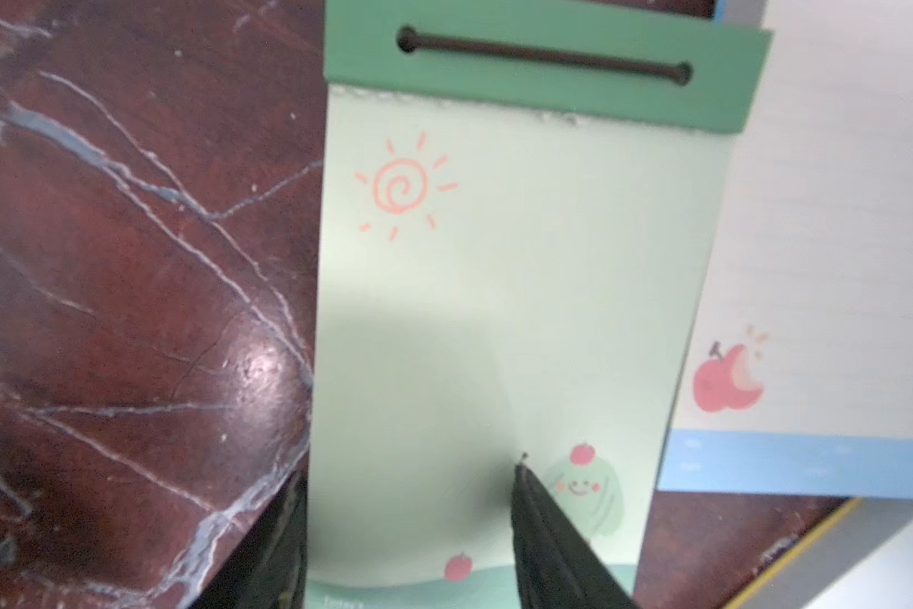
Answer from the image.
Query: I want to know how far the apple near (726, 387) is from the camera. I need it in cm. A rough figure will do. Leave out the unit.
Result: 10
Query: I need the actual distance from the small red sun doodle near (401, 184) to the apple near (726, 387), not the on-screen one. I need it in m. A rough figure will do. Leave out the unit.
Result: 0.10
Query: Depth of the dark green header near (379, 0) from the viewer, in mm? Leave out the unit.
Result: 72
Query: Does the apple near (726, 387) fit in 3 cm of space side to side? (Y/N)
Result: Y
